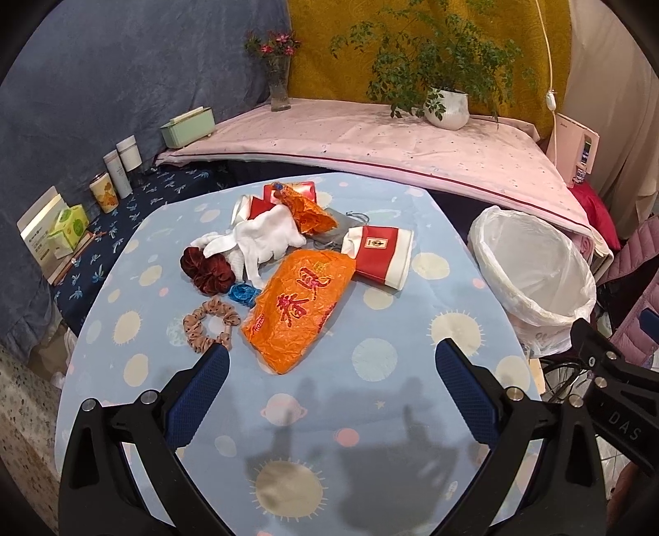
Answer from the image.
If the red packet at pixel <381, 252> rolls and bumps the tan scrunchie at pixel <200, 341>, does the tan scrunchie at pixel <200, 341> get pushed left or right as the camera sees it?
left

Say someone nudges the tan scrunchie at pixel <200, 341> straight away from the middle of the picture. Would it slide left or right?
left

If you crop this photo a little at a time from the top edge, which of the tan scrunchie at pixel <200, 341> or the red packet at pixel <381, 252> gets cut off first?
the red packet

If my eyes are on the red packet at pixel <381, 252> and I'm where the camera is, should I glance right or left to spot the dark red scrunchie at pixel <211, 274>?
left

